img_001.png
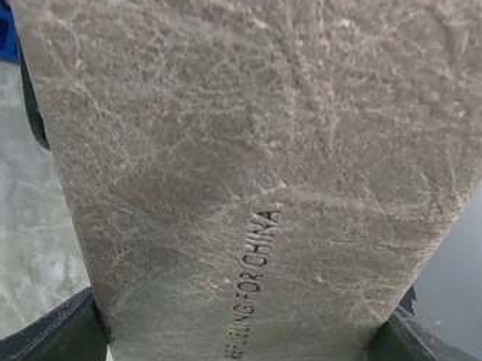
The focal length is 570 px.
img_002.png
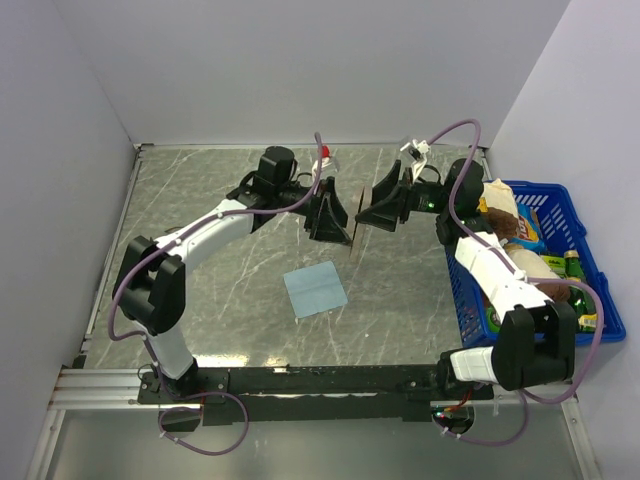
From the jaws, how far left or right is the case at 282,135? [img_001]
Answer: right 0.9 centimeters
